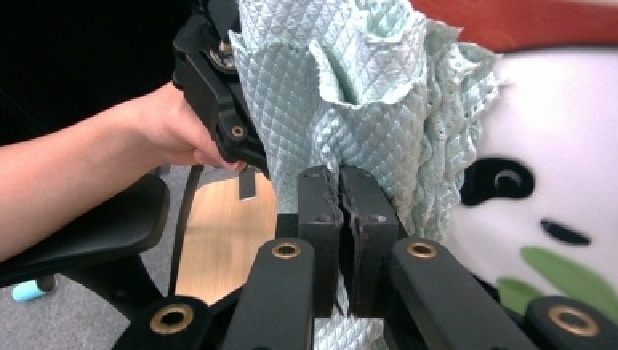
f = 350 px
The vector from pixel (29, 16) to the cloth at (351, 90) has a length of 124.3 centimeters.
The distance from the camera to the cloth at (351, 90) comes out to 9.4 centimeters.
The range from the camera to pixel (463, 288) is 6.1 centimeters.
